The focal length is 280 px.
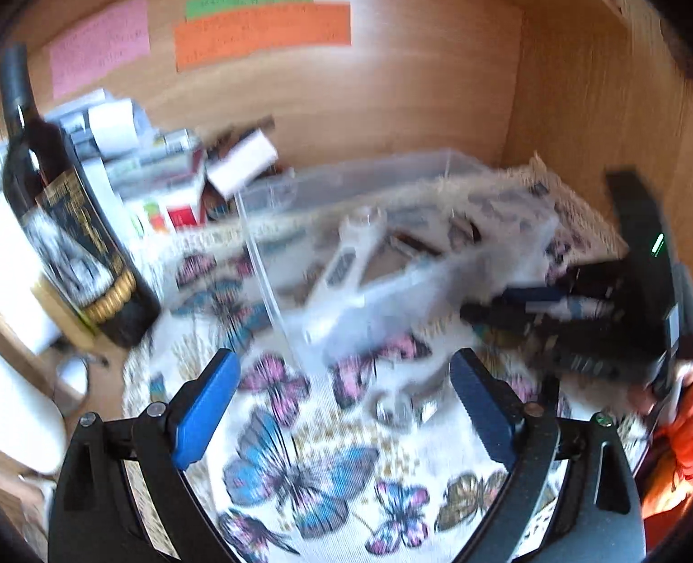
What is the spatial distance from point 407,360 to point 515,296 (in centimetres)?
10.7

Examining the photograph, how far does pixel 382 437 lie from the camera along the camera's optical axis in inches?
6.07

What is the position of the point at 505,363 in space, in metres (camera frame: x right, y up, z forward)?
(0.124, -0.065, 0.185)

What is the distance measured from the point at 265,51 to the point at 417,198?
0.267 m

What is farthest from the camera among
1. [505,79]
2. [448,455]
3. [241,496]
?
[505,79]

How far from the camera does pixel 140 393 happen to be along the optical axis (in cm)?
16.3

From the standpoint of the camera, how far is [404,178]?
1.020 feet

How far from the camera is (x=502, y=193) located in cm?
36.6

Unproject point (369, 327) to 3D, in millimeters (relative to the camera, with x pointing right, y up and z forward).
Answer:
(14, -28, 169)

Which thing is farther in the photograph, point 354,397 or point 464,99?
point 464,99

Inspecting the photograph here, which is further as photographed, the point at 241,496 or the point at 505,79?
the point at 505,79

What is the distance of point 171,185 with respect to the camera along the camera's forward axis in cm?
19.8

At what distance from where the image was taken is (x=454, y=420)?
15.9 cm

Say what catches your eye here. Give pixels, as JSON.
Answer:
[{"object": "box", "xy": [273, 300]}]

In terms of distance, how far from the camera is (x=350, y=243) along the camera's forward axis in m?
0.241

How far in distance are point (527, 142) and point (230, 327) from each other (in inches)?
20.70

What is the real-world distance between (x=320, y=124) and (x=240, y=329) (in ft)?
0.875

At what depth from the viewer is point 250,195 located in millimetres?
239
